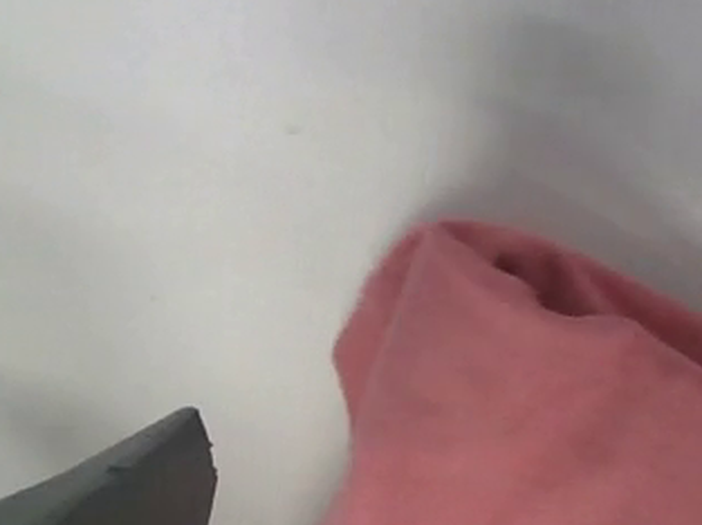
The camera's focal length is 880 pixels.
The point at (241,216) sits 26 cm from the camera.
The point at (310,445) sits 27 cm from the camera.
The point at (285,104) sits 24 cm from the camera.
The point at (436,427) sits 22 cm from the camera.
